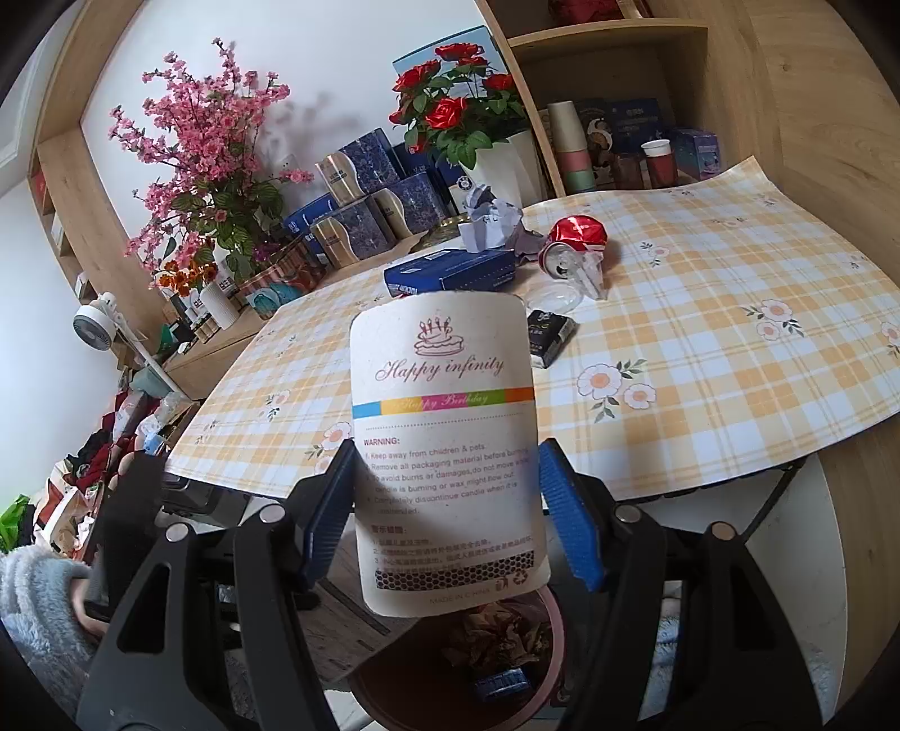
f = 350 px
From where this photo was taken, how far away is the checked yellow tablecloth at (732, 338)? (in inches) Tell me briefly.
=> The checked yellow tablecloth at (732, 338) is at a depth of 9.2 inches.
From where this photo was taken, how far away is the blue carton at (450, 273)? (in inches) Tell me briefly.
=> The blue carton at (450, 273) is at a depth of 15.0 inches.
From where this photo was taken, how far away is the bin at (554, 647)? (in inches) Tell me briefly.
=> The bin at (554, 647) is at a depth of 9.3 inches.
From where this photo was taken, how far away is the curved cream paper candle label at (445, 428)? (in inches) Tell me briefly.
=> The curved cream paper candle label at (445, 428) is at a depth of 4.1 inches.
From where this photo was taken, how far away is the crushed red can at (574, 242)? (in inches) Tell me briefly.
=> The crushed red can at (574, 242) is at a depth of 14.4 inches.
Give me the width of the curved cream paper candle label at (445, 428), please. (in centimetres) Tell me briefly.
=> The width across the curved cream paper candle label at (445, 428) works out to 5.9 centimetres.
